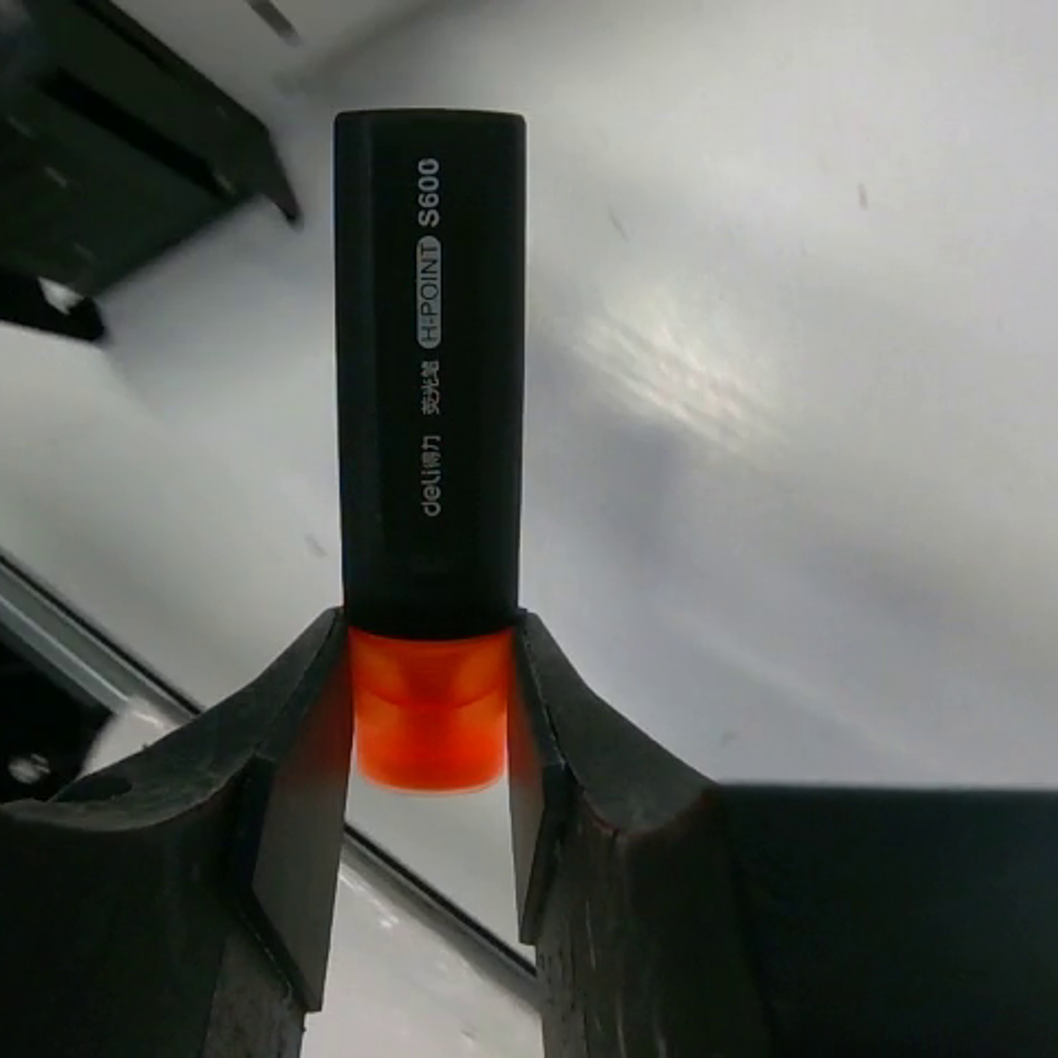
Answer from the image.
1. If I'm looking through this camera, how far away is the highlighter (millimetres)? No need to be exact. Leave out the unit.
107
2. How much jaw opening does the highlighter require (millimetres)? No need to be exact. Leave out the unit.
26
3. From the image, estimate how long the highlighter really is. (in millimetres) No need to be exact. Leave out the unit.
99
